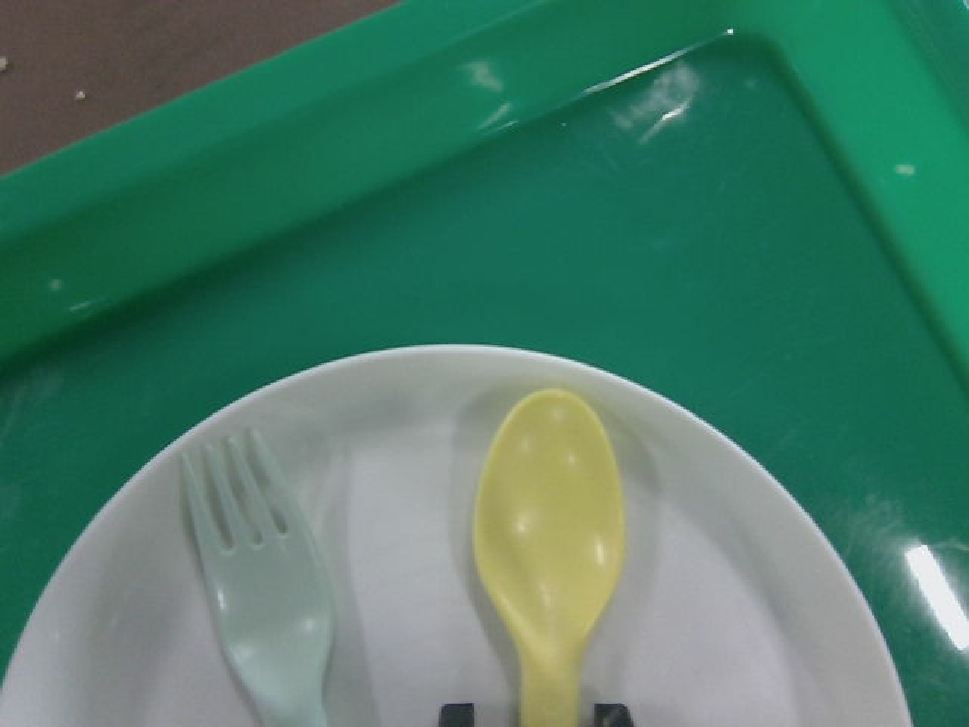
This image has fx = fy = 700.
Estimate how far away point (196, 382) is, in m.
0.169
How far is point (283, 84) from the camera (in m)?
0.148
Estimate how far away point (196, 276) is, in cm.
17.2
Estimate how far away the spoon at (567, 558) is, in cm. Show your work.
Physical size ≈ 3.2 cm
Opposite edges: (474, 558), (624, 558)
Size in the image = 624 − 474 = 150 px
Depth = focal length × physical size / size in the image = 700 × 3.2 / 150 = 14.9 cm
